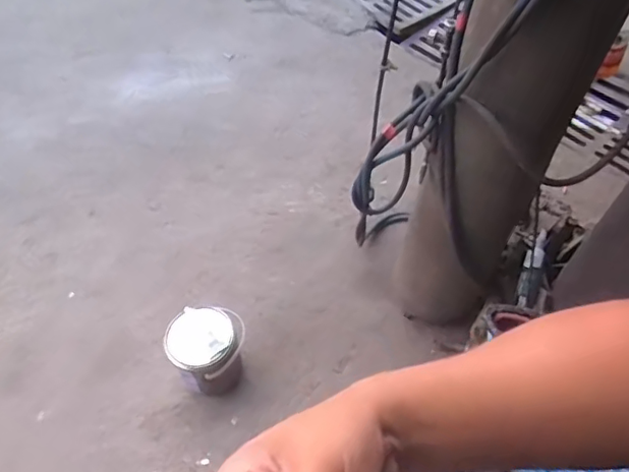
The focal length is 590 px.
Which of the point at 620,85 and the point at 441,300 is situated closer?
the point at 441,300

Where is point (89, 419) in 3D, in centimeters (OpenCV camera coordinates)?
(-54.7, 44.6, 143.3)

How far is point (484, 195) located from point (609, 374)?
89.2cm

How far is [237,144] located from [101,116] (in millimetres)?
525

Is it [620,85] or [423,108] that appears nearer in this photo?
[423,108]

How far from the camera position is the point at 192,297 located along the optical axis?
1.66 meters

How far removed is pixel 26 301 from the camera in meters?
1.66

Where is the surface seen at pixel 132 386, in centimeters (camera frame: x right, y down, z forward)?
(-45.3, 37.4, 147.1)

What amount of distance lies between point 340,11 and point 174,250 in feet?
4.20

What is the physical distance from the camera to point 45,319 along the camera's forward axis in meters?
1.61

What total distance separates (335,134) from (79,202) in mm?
866

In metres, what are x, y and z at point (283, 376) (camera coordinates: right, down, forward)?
(-0.080, 0.363, 1.519)

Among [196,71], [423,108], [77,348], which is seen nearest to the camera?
[423,108]

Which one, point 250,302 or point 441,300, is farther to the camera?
point 250,302

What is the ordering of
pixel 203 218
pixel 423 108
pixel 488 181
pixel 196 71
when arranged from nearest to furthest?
1. pixel 423 108
2. pixel 488 181
3. pixel 203 218
4. pixel 196 71

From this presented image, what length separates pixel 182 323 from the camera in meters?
1.35

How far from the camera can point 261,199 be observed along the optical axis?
180.4 centimetres

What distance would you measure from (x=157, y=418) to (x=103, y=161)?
88.5 cm

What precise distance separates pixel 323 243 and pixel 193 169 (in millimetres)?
496

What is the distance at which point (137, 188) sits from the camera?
1.82 meters

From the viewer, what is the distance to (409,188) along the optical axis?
72.53 inches

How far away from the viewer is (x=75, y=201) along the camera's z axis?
182.1 centimetres

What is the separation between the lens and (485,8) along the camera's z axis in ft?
2.94
